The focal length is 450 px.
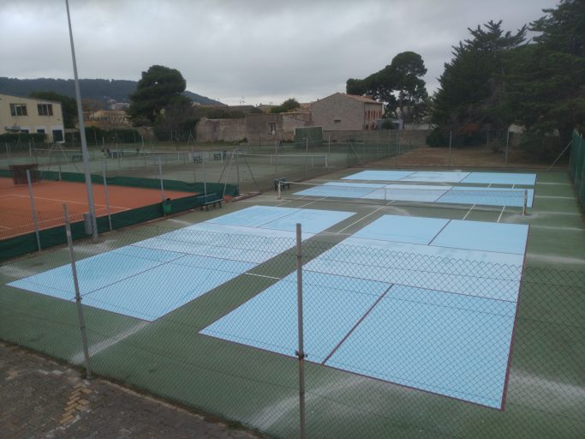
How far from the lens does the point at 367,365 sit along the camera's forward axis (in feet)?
24.8

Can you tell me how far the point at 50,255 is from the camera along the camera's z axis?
14297 mm

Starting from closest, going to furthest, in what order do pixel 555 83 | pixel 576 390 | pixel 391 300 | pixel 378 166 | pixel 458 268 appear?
1. pixel 576 390
2. pixel 391 300
3. pixel 458 268
4. pixel 555 83
5. pixel 378 166

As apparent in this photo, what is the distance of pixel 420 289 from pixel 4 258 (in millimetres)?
12194

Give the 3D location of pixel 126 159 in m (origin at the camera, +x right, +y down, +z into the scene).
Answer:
(-16.02, -5.74, 43.06)

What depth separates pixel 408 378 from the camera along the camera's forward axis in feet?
23.5

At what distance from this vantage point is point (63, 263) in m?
13.5

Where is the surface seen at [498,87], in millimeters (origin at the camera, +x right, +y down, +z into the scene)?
(22297, -14354, 48438)

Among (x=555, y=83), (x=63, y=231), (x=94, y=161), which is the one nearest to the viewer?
(x=63, y=231)

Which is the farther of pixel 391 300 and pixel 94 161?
pixel 94 161

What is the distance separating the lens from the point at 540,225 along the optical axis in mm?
16594

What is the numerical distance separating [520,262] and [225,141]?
5983 cm

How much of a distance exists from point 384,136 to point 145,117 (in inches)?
1767

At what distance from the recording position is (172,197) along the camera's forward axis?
75.6ft

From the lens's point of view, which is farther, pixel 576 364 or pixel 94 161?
pixel 94 161

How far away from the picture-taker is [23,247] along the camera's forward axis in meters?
14.1

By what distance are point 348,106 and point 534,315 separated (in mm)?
59564

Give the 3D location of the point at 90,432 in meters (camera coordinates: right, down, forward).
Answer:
(-2.62, 2.76, 5.79)

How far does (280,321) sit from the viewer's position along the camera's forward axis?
366 inches

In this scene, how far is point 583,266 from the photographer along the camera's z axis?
12.2 metres

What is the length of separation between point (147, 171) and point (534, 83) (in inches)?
1183

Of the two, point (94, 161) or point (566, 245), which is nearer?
point (566, 245)

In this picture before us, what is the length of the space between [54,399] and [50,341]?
7.77ft
